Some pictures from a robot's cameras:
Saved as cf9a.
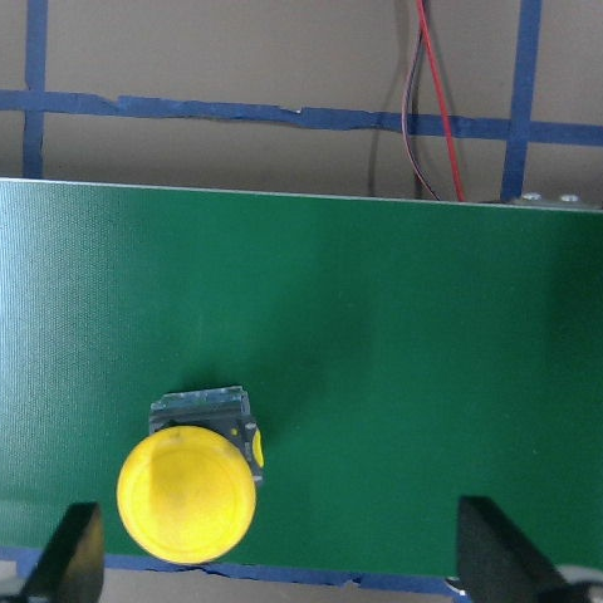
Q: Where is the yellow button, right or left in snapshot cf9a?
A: left
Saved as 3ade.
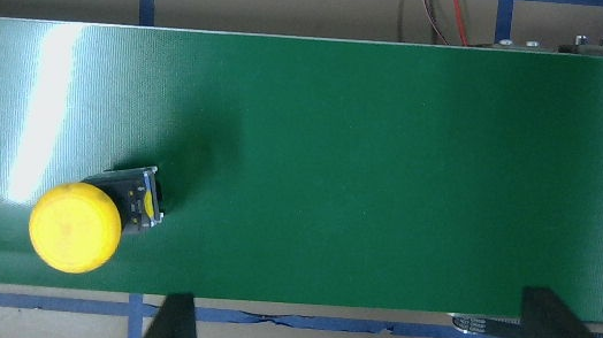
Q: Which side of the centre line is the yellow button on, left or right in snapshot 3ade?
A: left
